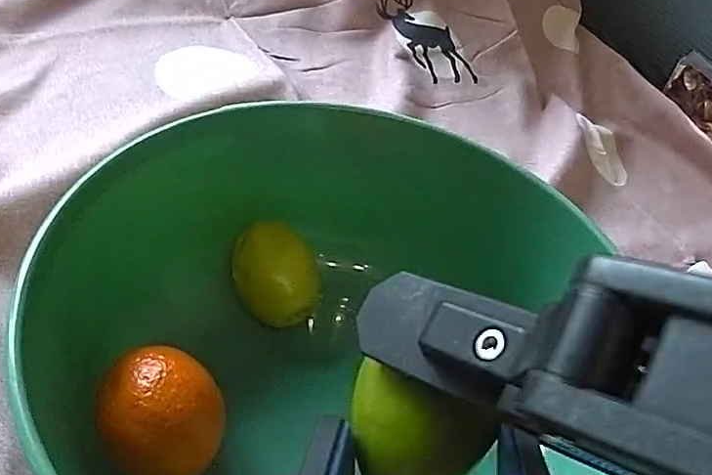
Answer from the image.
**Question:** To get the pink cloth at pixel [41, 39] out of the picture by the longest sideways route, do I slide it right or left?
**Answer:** right

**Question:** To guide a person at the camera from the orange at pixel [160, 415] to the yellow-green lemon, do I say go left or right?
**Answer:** right

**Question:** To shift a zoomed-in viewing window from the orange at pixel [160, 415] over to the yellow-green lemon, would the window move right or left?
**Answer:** right

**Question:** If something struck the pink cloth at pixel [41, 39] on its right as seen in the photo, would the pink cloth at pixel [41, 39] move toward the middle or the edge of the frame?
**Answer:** the edge

